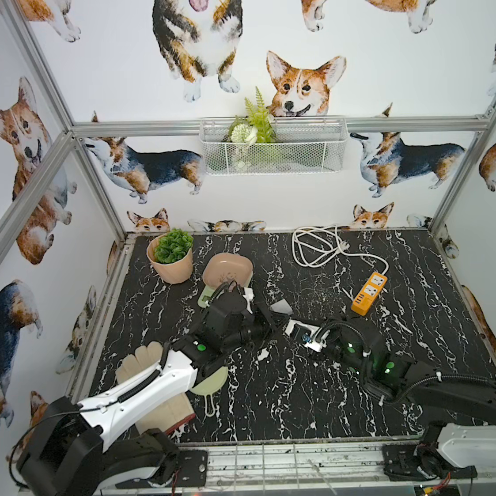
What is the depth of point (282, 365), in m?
0.915
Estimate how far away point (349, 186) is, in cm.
113.2
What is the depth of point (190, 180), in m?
1.106
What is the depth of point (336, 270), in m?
1.129
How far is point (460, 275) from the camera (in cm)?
117.1
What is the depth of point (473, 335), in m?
0.969
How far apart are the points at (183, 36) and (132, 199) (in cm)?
55.5
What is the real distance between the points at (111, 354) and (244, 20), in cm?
93.3
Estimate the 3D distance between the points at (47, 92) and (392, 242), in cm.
114.3
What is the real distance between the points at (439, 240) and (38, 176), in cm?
131.1
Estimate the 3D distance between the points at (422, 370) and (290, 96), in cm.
74.8
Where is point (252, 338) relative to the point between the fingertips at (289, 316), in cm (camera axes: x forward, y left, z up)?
-9.4, 8.3, -3.0
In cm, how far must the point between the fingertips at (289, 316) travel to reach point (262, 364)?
21.7
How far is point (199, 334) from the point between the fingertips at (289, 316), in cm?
23.0
